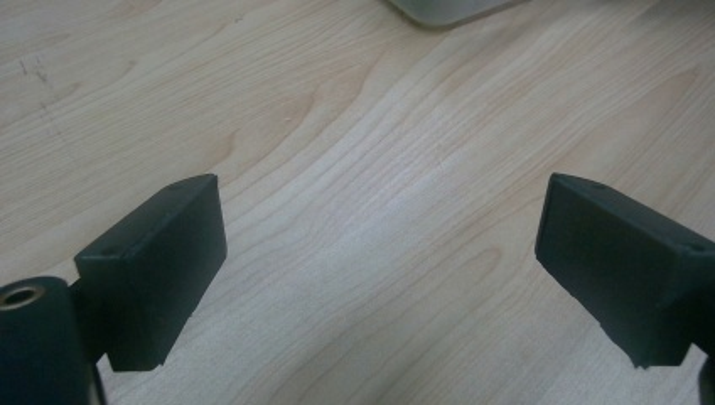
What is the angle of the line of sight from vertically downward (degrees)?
About 35 deg
